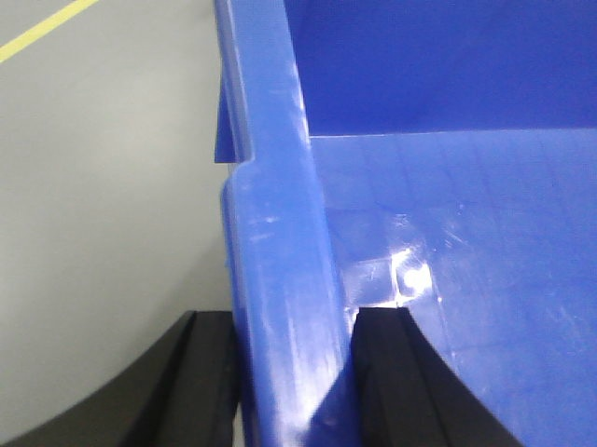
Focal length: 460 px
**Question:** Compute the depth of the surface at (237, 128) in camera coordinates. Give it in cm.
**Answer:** 11.7 centimetres.

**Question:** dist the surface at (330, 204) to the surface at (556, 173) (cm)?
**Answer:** 18.1 centimetres.

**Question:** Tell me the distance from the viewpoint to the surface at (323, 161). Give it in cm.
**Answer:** 33.3 centimetres.

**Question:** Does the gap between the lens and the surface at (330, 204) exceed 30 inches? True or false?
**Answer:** False.

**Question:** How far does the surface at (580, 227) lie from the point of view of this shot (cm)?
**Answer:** 34.9 centimetres.

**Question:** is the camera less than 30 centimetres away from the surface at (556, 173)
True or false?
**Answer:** False.

